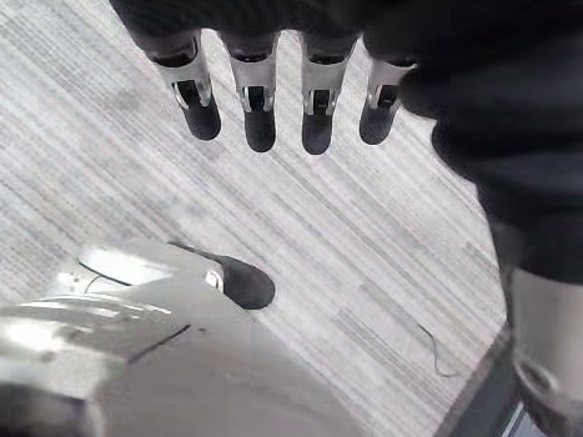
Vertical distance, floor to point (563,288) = 0.545 m
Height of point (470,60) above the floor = 0.556 m
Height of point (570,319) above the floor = 0.542 m
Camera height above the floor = 0.602 m
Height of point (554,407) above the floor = 0.530 m
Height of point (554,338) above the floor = 0.538 m
